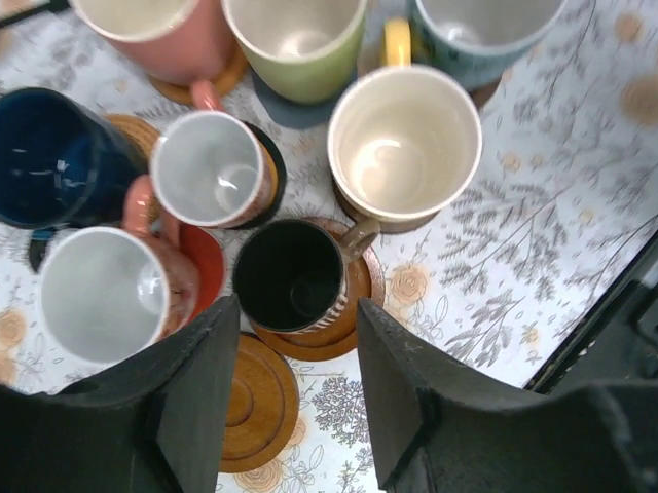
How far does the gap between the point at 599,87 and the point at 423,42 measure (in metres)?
0.172

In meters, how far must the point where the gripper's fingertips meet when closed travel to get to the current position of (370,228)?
0.126

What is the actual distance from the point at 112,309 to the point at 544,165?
0.330m

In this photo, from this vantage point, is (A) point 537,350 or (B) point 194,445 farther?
(A) point 537,350

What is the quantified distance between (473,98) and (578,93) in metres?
0.079

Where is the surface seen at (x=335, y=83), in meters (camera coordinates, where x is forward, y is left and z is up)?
(0.298, -0.004, 0.109)

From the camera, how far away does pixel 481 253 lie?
0.340 meters

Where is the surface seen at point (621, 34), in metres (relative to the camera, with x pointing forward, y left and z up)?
(0.339, -0.216, 0.157)

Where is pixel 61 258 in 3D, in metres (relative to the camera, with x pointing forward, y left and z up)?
(0.248, 0.157, -0.007)

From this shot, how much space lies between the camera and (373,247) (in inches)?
13.52

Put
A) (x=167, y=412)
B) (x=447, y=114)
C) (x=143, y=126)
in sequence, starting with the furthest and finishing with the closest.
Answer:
1. (x=143, y=126)
2. (x=447, y=114)
3. (x=167, y=412)

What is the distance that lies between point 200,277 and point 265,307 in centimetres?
8.7

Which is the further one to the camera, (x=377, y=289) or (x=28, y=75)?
(x=28, y=75)

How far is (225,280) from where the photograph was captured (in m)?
0.348

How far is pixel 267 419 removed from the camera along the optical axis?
336 millimetres

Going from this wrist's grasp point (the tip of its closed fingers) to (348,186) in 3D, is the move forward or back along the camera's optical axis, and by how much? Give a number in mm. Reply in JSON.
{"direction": "forward", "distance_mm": 90}

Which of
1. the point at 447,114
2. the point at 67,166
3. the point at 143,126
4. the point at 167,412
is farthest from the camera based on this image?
the point at 143,126

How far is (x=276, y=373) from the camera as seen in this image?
1.098 feet

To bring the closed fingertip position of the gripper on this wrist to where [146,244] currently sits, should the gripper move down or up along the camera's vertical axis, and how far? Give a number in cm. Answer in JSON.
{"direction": "up", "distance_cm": 2.1}

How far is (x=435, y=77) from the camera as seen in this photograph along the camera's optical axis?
9.28 inches

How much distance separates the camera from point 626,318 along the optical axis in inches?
13.18

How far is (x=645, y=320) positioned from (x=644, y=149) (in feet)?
0.411

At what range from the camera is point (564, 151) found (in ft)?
1.114

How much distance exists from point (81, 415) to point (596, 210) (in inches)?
14.65

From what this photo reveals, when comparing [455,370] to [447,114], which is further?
[447,114]

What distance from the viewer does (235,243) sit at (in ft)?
1.142

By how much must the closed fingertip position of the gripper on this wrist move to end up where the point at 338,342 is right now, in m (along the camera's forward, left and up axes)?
(0.185, -0.018, -0.052)
